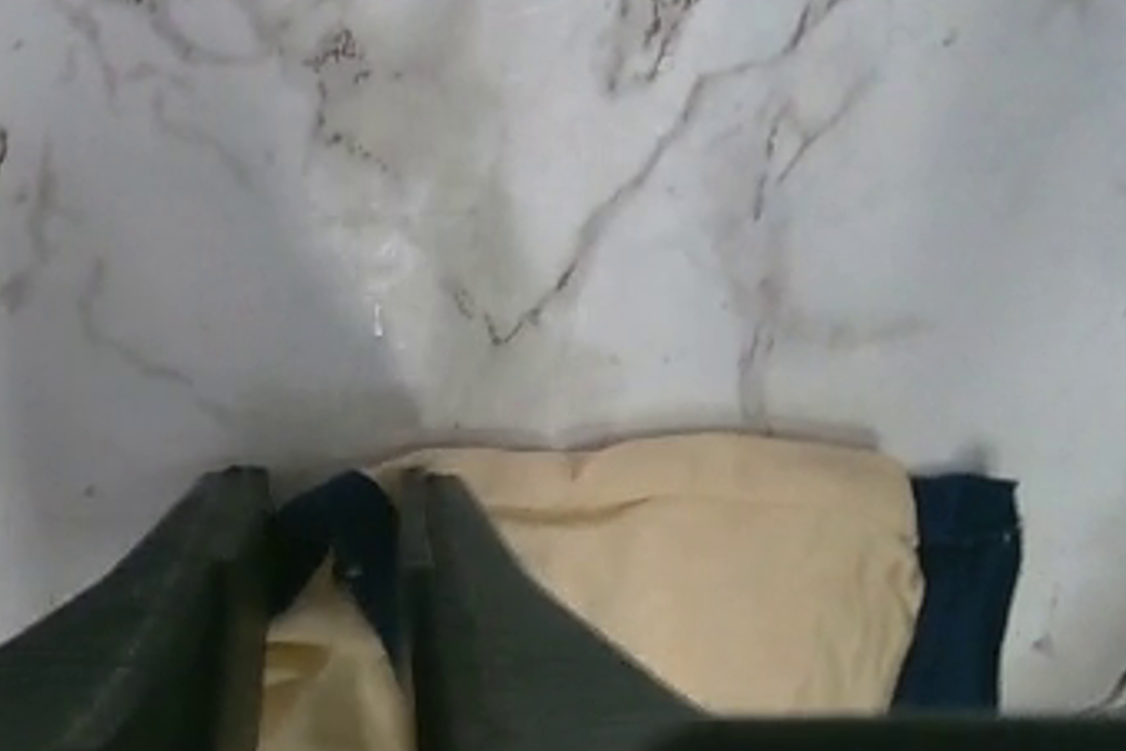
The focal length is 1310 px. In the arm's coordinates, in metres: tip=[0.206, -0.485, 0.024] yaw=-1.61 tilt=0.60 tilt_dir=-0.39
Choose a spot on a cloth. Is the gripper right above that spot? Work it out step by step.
Cloth: at (749, 563)
Where the gripper would land: (329, 492)
Error right in the picture ≈ 0.055 m
Error up in the picture ≈ -0.016 m
Picture right, in the arm's axes = (cos(yaw), sin(yaw)) = (cos(-1.61), sin(-1.61)) = (-0.039, -0.999)
Picture up, in the arm's axes = (-sin(yaw), cos(yaw)) = (0.999, -0.039)
Move = error right * picture right + error up * picture up = 0.055 * (-0.039, -0.999) + (-0.016) * (0.999, -0.039) = (-0.018, -0.054) m
Target = tip + move = (0.206, -0.485) + (-0.018, -0.054) = (0.188, -0.539) m
Length of the move = sqrt((-0.018)^2 + (-0.054)^2) = 0.057 m
Lined up (within 0.02 m)? 0.057 >= 0.02, so no
